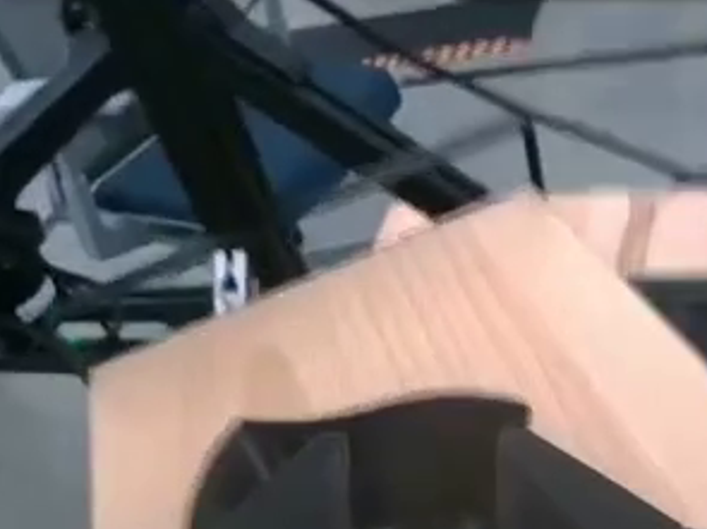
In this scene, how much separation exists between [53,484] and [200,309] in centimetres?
131.8

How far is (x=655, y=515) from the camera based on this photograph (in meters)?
0.076

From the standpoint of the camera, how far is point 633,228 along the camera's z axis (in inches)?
19.90

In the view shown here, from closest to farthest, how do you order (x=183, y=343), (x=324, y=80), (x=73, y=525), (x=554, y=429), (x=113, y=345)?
(x=554, y=429) < (x=183, y=343) < (x=324, y=80) < (x=113, y=345) < (x=73, y=525)

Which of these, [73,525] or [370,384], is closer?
[370,384]

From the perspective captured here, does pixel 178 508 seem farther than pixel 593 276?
No

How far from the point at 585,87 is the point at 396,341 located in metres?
2.226

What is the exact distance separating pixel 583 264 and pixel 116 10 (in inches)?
8.56

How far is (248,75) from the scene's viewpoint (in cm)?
34.6

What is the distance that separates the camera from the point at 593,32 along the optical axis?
101.38 inches

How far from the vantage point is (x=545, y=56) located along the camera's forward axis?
99.90 inches

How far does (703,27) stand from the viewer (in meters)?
2.390

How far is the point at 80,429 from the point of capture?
1783mm

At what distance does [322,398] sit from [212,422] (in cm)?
4.0

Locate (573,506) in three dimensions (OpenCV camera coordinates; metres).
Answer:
(0.023, 0.025, 0.078)

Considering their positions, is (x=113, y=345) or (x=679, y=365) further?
(x=113, y=345)

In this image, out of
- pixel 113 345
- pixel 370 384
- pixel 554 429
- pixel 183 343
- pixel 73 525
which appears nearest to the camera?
pixel 554 429

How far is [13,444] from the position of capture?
1813 mm

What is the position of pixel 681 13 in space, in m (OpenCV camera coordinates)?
(1.029, -0.782, 2.495)

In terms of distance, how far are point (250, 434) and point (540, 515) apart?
0.154 metres

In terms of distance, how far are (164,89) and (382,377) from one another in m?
0.178

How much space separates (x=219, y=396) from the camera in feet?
0.905

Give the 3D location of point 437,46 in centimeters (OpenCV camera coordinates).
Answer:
(29.3, -75.4, 278.4)
